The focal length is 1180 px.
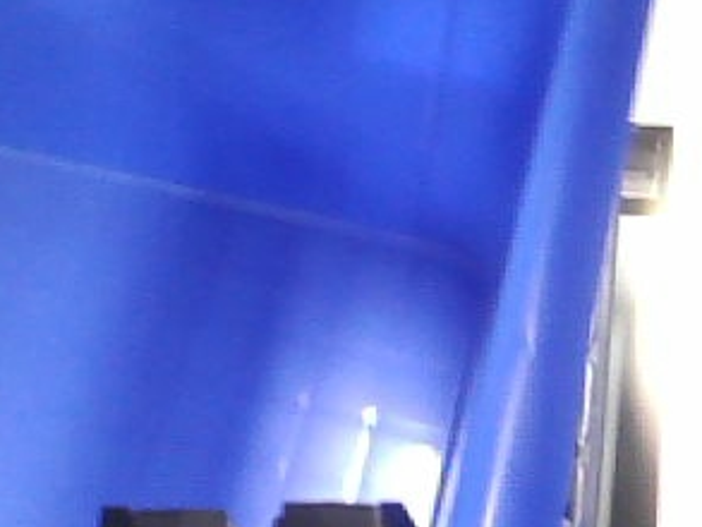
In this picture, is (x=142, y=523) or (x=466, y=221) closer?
(x=142, y=523)

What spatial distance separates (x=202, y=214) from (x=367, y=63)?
9.4 cm

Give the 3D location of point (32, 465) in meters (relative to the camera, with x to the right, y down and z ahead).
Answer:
(-0.096, 0.061, 0.351)

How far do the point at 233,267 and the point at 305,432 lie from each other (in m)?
0.065

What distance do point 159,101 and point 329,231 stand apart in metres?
0.077

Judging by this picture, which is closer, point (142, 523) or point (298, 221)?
point (142, 523)

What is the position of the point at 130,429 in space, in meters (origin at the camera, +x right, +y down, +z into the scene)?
(-0.067, 0.051, 0.355)

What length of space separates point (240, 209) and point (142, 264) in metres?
0.039

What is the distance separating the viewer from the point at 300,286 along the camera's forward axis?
0.401 m

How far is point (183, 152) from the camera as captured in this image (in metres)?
0.383

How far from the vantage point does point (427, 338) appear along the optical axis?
15.51 inches

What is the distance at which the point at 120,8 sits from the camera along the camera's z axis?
340 millimetres

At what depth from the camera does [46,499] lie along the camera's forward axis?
1.141ft

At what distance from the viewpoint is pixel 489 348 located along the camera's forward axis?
218mm

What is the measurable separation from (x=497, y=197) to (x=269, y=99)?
76mm

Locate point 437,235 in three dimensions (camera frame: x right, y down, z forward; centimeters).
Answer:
(2.9, -0.9, 40.0)

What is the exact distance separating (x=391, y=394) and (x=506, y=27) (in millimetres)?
127

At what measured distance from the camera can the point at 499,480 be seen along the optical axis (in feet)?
0.635

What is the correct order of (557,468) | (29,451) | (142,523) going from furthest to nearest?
1. (29,451)
2. (557,468)
3. (142,523)

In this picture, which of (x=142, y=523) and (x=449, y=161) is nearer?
(x=142, y=523)

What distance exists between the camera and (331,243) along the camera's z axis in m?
0.407

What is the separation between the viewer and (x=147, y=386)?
1.192ft

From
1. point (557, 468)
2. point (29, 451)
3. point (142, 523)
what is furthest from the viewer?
point (29, 451)
